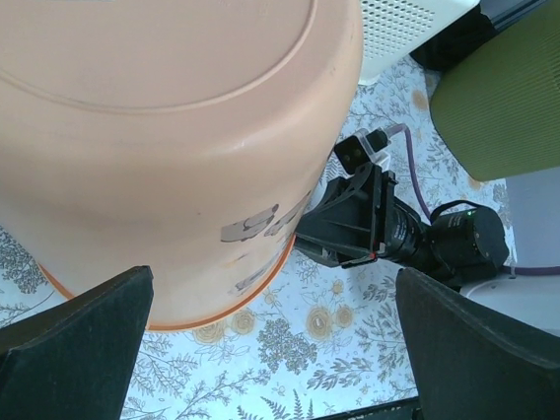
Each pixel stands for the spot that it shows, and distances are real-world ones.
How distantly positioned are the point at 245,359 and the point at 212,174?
0.352 meters

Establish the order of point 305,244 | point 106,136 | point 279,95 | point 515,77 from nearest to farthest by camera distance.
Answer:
point 106,136, point 279,95, point 305,244, point 515,77

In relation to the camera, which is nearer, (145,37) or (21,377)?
(21,377)

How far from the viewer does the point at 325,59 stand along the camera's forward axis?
6.95 inches

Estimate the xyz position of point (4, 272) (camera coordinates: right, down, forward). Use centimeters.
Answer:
(-23.2, 5.3, 35.3)

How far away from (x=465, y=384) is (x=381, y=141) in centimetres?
40.8

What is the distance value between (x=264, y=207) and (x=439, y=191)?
59.3cm

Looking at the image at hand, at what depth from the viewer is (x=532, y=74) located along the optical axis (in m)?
0.597

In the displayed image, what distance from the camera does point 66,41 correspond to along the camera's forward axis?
0.468 feet

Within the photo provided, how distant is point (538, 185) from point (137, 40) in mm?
901

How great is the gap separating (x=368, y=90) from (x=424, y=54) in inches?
6.29

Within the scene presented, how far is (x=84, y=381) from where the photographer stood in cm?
9.7

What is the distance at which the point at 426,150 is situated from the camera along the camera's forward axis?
71.3 centimetres

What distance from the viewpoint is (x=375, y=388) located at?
546 millimetres

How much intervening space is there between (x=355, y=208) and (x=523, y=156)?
42.7 cm

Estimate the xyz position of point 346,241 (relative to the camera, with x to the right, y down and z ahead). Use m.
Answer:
(0.063, 0.030, 0.404)

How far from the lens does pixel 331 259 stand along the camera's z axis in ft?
1.419

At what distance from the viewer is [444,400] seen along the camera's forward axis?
0.105 metres

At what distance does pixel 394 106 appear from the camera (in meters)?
0.692

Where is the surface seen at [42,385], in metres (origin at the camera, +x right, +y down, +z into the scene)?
(-0.046, 0.034, 0.080)

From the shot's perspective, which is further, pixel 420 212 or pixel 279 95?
pixel 420 212

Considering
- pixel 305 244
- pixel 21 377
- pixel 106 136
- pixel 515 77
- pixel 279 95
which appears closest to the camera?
pixel 21 377

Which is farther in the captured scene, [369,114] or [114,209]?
[369,114]
